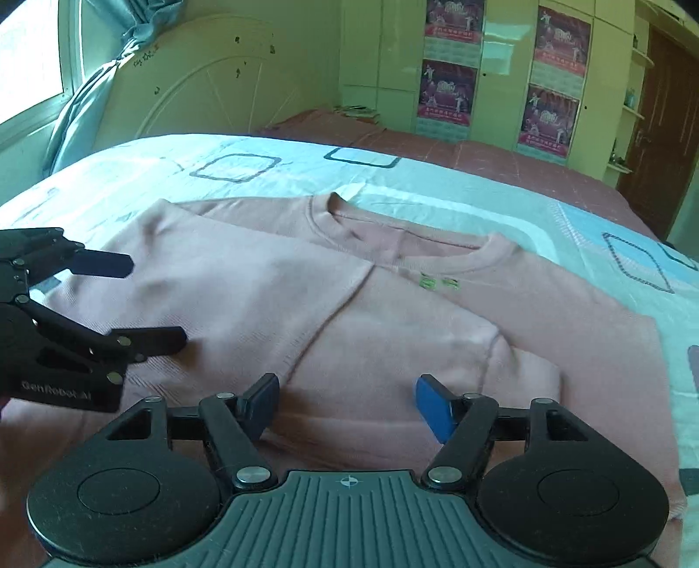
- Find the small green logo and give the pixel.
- (438, 280)
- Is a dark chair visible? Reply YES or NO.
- NO.
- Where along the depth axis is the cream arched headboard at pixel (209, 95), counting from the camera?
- 991 mm.
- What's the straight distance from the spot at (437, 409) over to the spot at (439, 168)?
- 417 mm.
